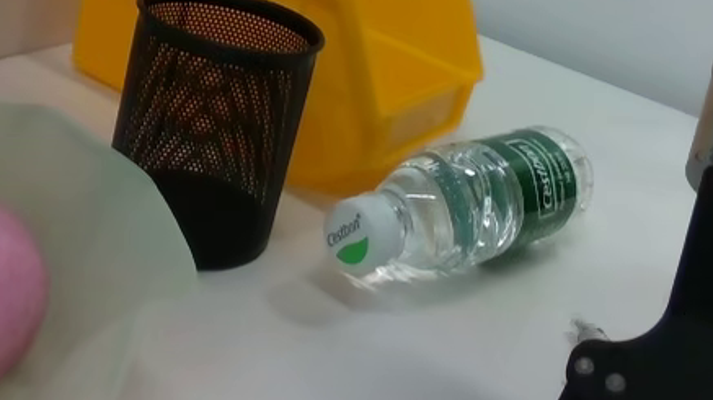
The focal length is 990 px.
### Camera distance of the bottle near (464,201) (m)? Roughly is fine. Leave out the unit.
0.47

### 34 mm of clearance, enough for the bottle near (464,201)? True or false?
False

